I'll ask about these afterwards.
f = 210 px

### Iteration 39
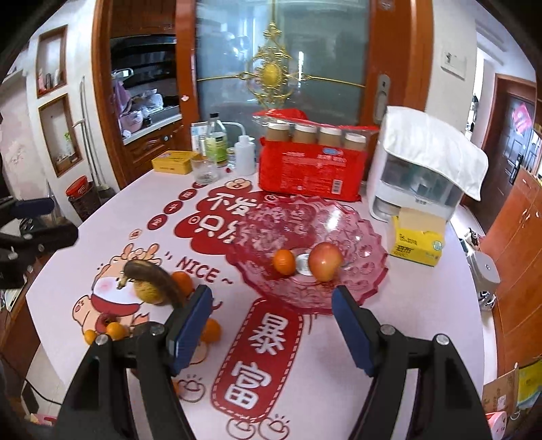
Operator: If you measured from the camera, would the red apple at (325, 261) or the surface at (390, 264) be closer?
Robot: the red apple at (325, 261)

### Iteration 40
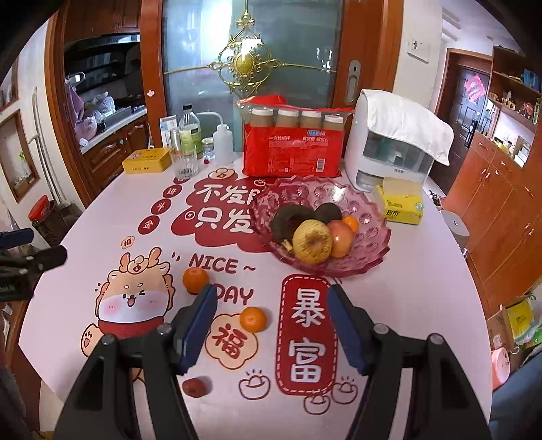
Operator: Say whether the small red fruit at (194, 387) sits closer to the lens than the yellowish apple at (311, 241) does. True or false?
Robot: true
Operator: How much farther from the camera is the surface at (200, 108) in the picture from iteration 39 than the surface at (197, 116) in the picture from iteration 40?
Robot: 10.7 cm

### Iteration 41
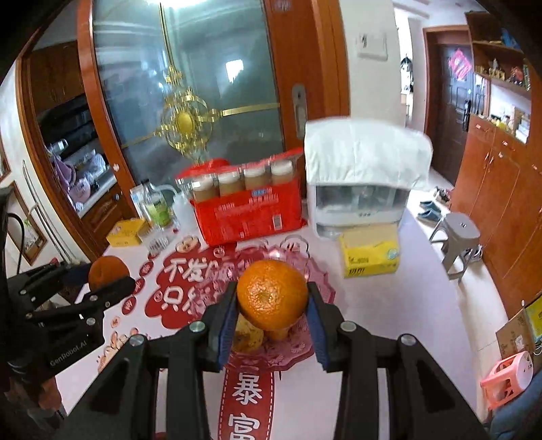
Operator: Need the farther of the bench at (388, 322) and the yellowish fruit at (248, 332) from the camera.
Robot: the bench
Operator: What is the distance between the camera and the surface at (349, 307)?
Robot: 38.4 cm
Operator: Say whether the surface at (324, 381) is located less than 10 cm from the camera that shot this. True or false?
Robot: false

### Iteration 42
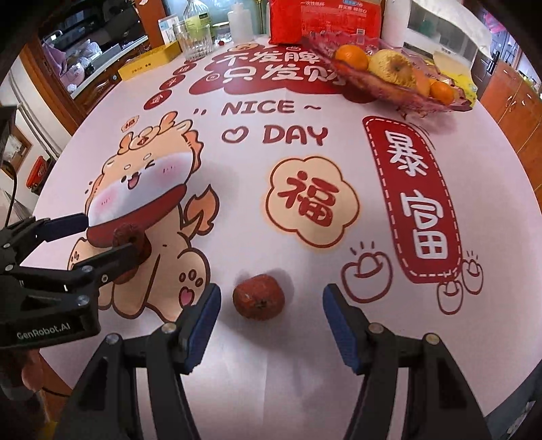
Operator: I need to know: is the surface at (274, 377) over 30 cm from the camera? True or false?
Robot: false
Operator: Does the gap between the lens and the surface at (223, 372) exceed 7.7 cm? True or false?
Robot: true
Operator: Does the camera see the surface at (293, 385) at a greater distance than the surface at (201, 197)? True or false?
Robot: false
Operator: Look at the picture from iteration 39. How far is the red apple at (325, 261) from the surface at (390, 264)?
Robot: 18.1 cm
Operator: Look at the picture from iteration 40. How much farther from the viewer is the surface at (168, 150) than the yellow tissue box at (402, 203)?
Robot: 15.3 cm
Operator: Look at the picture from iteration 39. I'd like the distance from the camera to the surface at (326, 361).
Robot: 25.5 cm
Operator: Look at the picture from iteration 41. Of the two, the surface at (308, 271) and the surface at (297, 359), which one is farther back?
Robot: the surface at (308, 271)
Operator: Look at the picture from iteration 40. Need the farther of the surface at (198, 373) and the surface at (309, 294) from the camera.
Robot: the surface at (309, 294)
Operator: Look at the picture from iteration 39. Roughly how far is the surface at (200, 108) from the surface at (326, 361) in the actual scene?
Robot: 86.7 cm
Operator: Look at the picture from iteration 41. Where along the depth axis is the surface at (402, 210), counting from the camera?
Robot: 42.8 cm
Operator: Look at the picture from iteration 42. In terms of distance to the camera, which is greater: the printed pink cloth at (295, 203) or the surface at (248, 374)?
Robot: the printed pink cloth at (295, 203)
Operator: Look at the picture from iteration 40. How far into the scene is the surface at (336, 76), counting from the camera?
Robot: 48.2 cm
